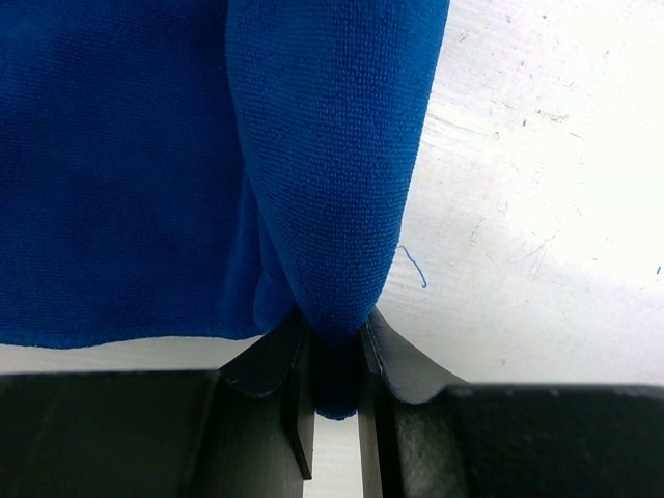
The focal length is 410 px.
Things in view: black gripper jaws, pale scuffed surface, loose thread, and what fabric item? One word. Cloth
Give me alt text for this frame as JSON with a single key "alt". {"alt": "Black gripper jaws pinching a folded blue cloth over a scuffed white surface"}
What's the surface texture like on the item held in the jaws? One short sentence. It has fine, closely spaced ribbed lines.
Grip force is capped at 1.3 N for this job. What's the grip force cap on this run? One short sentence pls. The grip force cap is 1.3 N.
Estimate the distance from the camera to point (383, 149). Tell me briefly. About 0.093 metres from the camera.
